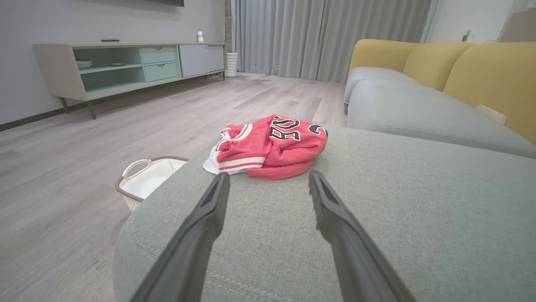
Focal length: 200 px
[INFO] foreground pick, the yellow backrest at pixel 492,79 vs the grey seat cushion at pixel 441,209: grey seat cushion
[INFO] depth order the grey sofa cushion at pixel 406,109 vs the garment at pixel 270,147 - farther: grey sofa cushion
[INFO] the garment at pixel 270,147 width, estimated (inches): 6
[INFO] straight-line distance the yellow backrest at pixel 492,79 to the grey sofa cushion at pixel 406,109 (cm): 65
